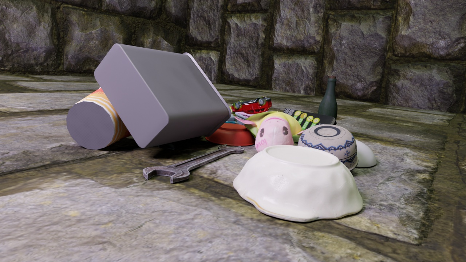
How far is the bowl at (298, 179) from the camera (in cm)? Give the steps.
Edge pixels: (232, 183), (356, 183)
True size ≈ 18.4 cm
Size in pixels = 356 - 232 = 124 px
Focal length ≈ 330 px
Depth = focal length × true size / size in pixels = 330 × 18.4 / 124 = 49.0 cm
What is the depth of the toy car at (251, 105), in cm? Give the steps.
Edge pixels: (231, 110), (271, 102)
True size ≈ 9.0 cm
Size in pixels = √((271 - 231)² + (110 - 102)²) = 41 px
Depth = focal length × true size / size in pixels = 330 × 9.0 / 41 = 72.4 cm
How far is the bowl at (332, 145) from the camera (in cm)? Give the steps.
Edge pixels: (300, 135), (357, 163)
True size ≈ 12.0 cm
Size in pixels = √((357 - 300)² + (163 - 135)²) = 64 px
Depth = focal length × true size / size in pixels = 330 × 12.0 / 64 = 61.9 cm
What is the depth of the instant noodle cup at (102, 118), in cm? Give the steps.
Edge pixels: (79, 100), (108, 146)
True size ≈ 10.8 cm
Size in pixels = √((108 - 79)² + (146 - 100)²) = 54 px
Depth = focal length × true size / size in pixels = 330 × 10.8 / 54 = 66.0 cm
